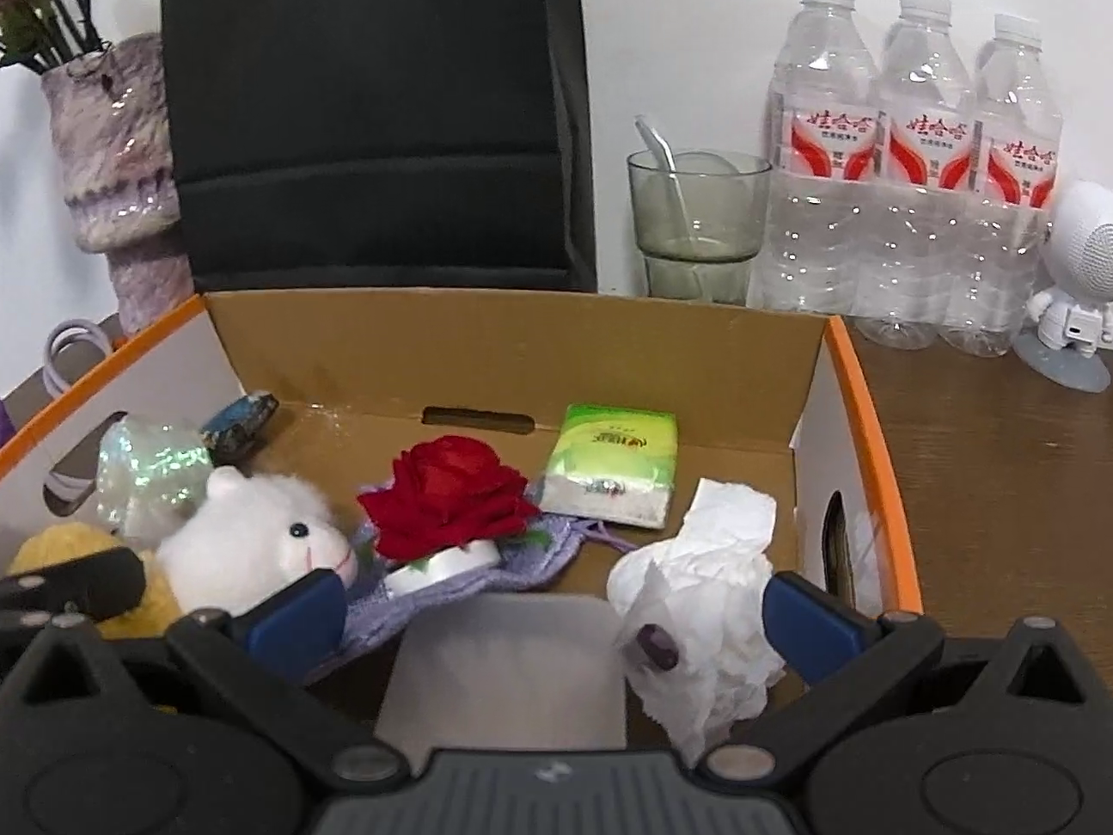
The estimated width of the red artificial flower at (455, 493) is 2.2 inches.
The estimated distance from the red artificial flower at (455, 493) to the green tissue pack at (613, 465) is 2.5 inches.
